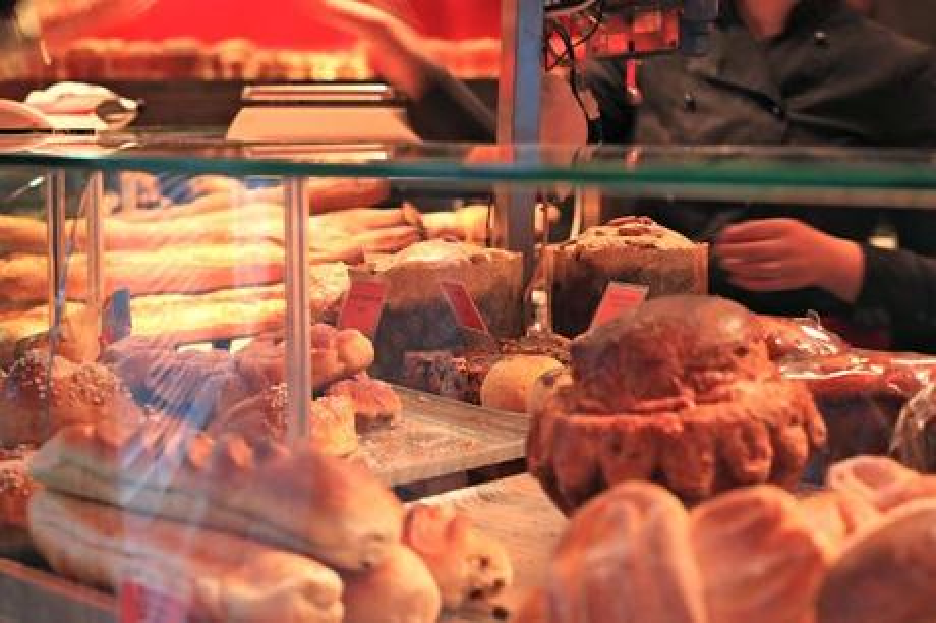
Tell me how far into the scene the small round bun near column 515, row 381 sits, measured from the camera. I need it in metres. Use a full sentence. The range from the camera to the small round bun near column 515, row 381 is 2.13 m.
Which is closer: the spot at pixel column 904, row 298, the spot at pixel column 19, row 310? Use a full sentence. Looking at the spot at pixel column 904, row 298 and the spot at pixel column 19, row 310, the camera sits closer to the spot at pixel column 904, row 298.
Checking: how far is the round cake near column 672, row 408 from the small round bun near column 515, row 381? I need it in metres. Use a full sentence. As the crow flies, the round cake near column 672, row 408 to the small round bun near column 515, row 381 is 0.57 m.
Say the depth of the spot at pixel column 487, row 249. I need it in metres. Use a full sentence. From where the picture was taken, the spot at pixel column 487, row 249 is about 2.45 m away.
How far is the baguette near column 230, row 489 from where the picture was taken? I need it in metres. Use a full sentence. The estimated depth of the baguette near column 230, row 489 from the camera is 1.64 m.
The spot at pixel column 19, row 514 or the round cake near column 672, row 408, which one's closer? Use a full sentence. Looking at the round cake near column 672, row 408 and the spot at pixel column 19, row 514, the camera sits closer to the round cake near column 672, row 408.
